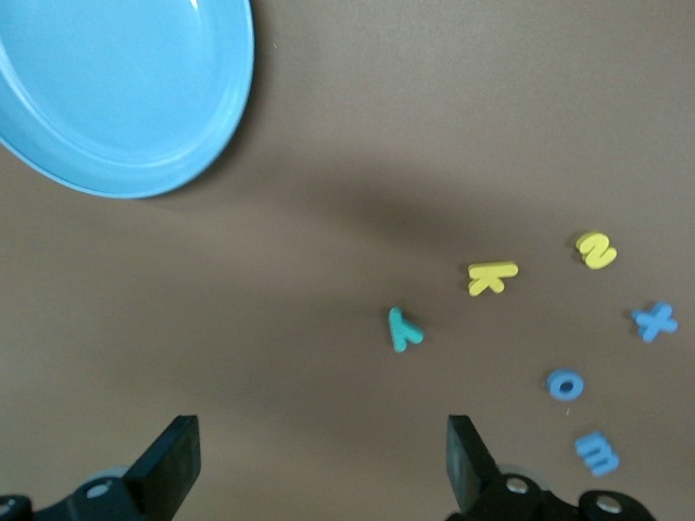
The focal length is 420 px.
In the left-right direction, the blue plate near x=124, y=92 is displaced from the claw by 5.4 inches to the left.
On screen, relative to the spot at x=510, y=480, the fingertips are higher.
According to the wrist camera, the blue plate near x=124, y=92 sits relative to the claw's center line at 6.5 inches up.
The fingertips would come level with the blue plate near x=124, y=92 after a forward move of 4.8 inches.
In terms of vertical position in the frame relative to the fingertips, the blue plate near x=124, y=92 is further up.
